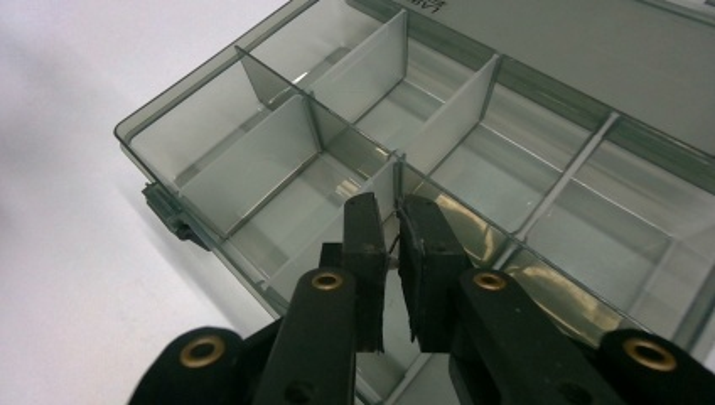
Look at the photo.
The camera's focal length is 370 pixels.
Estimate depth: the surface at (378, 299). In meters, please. approx. 0.075m
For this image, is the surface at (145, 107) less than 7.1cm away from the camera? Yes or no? no
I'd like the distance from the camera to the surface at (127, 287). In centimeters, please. approx. 16.0cm
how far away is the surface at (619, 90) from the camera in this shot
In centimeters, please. approx. 18.3cm
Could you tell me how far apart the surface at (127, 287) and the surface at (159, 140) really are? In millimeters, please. approx. 66mm
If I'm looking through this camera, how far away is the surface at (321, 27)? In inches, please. approx. 7.7in
